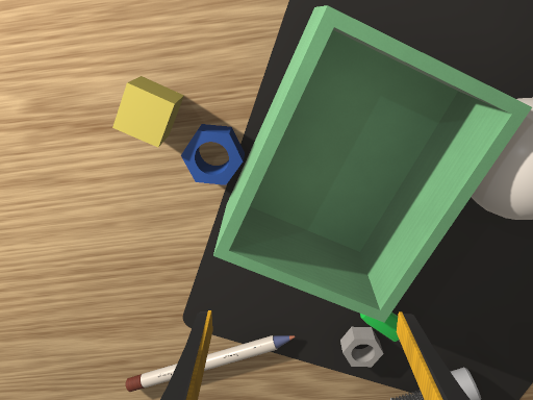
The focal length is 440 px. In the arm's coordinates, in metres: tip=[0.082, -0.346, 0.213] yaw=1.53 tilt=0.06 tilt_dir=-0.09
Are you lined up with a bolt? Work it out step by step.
Bolt: pixel (461, 378)
Where the gripper would land: (291, 175)
Gap right in the picture ≈ 0.128 m
Gap up in the picture ≈ -0.154 m
Picture right, in the arm's axes = (cos(yaw), sin(yaw)) = (cos(1.53), sin(1.53)) = (0.041, 0.999)
Picture up, in the arm's axes = (-sin(yaw), cos(yaw)) = (-0.999, 0.041)
Move = gap right × picture right + gap up × picture up = 0.128 × (0.041, 0.999) + (-0.154) × (-0.999, 0.041) = (0.159, 0.122) m
Goal = tip + move = (0.082, -0.346) + (0.159, 0.122) = (0.241, -0.224) m
Length of the move = √(0.159² + 0.122²) = 0.200 m
Lined up (within 0.02 m)? 0.200 ≥ 0.02, so no
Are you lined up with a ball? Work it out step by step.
Ball: pixel (511, 175)
Where the gripper would land: (291, 175)
Gap right in the picture ≈ 0.105 m
Gap up in the picture ≈ 0.021 m
Picture right, in the arm's axes = (cos(yaw), sin(yaw)) = (cos(1.53), sin(1.53)) = (0.041, 0.999)
Picture up, in the arm's axes = (-sin(yaw), cos(yaw)) = (-0.999, 0.041)
Move = gap right × picture right + gap up × picture up = 0.105 × (0.041, 0.999) + 0.021 × (-0.999, 0.041) = (-0.017, 0.106) m
Goal = tip + move = (0.082, -0.346) + (-0.017, 0.106) = (0.065, -0.240) m
Length of the move = √((-0.017)² + 0.106²) = 0.107 m
Lined up (within 0.02 m)? 0.107 ≥ 0.02, so no
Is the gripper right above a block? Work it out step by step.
Block: pixel (148, 110)
Where the gripper would land: (291, 175)
Gap right in the picture ≈ -0.080 m
Gap up in the picture ≈ 0.046 m
Picture right, in the arm's axes = (cos(yaw), sin(yaw)) = (cos(1.53), sin(1.53)) = (0.041, 0.999)
Picture up, in the arm's axes = (-sin(yaw), cos(yaw)) = (-0.999, 0.041)
Move = gap right × picture right + gap up × picture up = -0.080 × (0.041, 0.999) + 0.046 × (-0.999, 0.041) = (-0.049, -0.078) m
Goal = tip + move = (0.082, -0.346) + (-0.049, -0.078) = (0.033, -0.424) m
Length of the move = √((-0.049)² + (-0.078)²) = 0.092 m
Lined up (within 0.02 m)? 0.092 ≥ 0.02, so no
